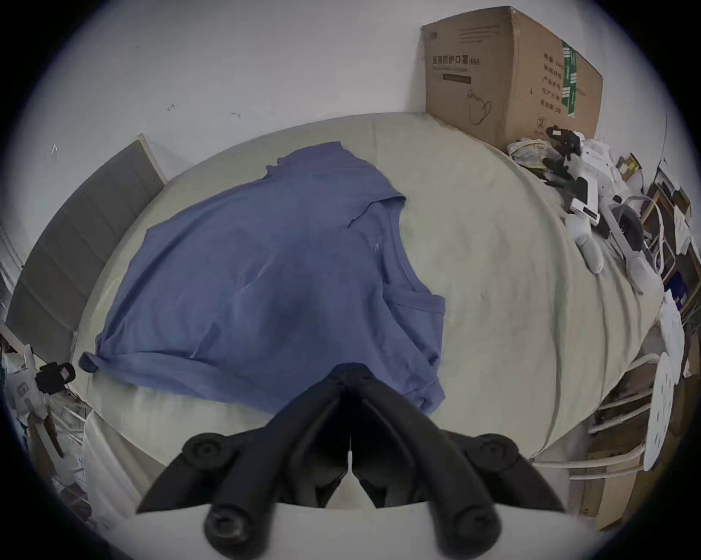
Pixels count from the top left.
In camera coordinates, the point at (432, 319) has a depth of 18.8 cm.
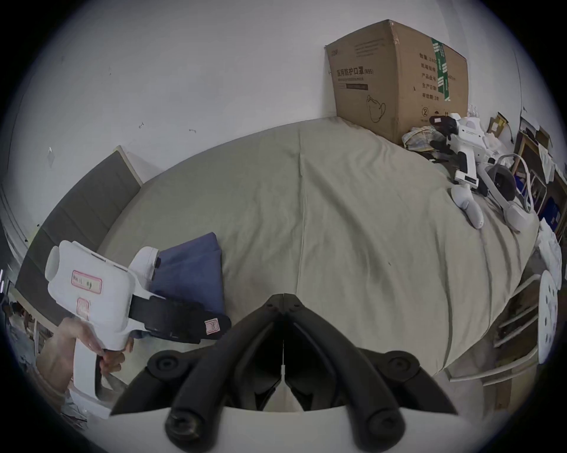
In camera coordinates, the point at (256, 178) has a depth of 47.2 cm.
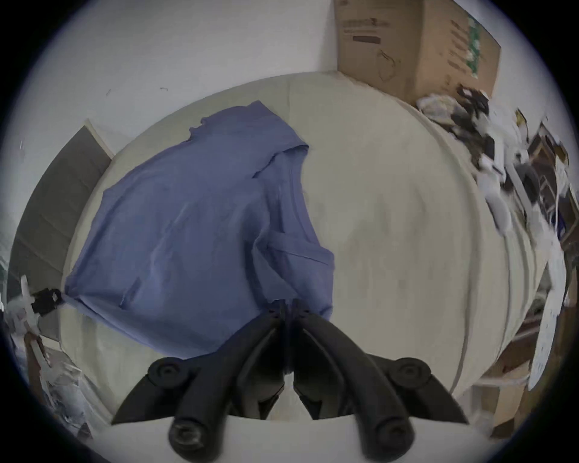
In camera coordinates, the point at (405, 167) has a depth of 21.7 cm.
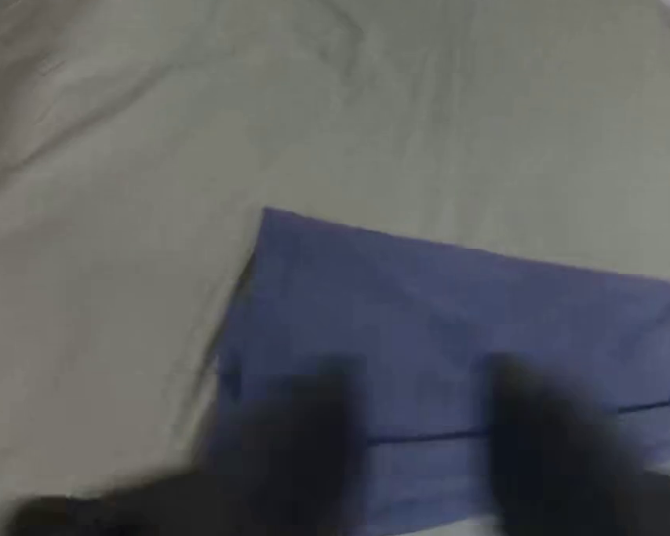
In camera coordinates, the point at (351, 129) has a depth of 32.3 cm.
